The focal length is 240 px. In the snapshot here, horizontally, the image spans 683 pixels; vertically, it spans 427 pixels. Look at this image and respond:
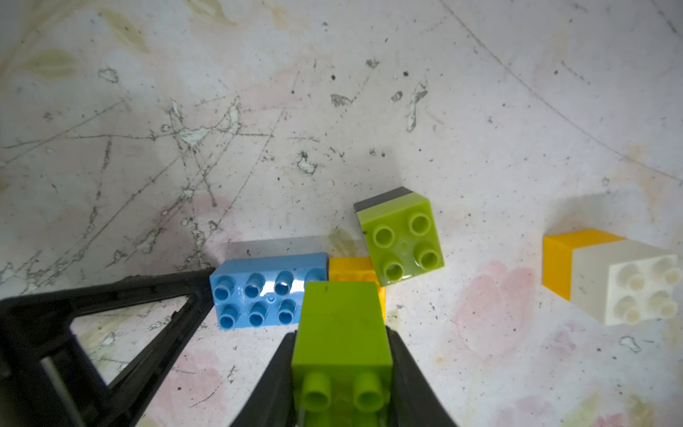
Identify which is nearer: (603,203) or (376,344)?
(376,344)

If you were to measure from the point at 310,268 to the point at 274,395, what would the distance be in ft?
0.227

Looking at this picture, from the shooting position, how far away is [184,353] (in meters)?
0.161

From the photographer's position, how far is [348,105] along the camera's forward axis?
13.2 cm

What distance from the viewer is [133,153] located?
5.30 inches

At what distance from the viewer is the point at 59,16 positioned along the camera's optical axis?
12.1cm

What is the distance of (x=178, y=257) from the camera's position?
0.484 ft

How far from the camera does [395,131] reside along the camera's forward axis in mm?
136

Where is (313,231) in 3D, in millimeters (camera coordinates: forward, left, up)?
(146, 15, -12)

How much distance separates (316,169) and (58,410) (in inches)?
5.11

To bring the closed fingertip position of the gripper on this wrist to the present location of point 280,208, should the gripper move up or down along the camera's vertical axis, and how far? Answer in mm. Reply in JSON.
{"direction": "up", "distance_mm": 52}

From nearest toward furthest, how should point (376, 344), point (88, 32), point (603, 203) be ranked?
point (376, 344) → point (88, 32) → point (603, 203)

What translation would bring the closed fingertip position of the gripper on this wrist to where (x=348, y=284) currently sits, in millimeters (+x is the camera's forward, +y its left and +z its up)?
(12, -4, 20)

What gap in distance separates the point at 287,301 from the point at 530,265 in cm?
15.4

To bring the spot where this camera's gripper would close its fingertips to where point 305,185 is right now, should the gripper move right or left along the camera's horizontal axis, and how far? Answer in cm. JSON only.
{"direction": "left", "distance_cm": 2.0}

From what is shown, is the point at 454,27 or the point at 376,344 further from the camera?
the point at 454,27

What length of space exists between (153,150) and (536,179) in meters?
0.223

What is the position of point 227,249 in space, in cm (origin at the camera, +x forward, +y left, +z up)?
(14.7, 6.8, -2.2)

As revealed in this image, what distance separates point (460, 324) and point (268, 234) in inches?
5.46

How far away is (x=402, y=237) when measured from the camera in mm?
107

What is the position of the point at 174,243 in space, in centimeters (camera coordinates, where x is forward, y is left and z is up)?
(14.6, 9.9, -1.8)

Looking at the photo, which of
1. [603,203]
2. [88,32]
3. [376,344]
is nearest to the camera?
[376,344]

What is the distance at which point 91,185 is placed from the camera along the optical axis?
13.8 cm

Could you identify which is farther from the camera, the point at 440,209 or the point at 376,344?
the point at 440,209

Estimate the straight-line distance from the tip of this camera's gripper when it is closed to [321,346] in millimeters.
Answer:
17

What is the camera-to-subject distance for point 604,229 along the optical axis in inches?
5.94

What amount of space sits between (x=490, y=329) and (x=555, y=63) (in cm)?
15.4
